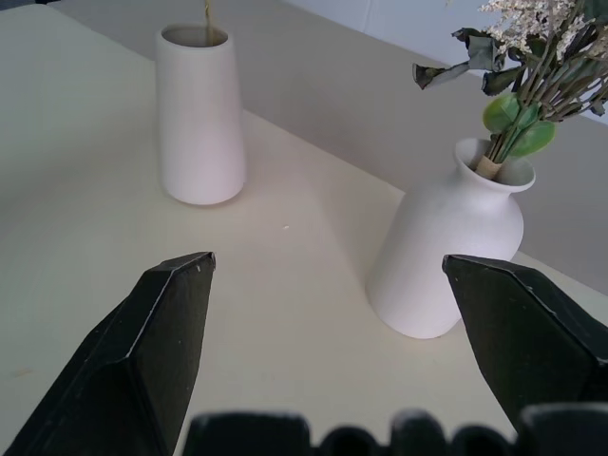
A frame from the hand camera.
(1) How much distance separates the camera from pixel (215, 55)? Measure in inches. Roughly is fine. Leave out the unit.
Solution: 11
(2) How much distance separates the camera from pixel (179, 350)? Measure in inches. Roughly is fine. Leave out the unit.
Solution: 3
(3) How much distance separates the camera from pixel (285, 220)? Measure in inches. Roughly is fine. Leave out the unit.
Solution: 14
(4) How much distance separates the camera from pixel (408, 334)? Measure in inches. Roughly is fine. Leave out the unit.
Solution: 12
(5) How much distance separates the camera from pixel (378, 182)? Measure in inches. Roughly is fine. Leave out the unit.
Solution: 17
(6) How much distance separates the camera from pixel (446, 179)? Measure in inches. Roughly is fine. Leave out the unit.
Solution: 9
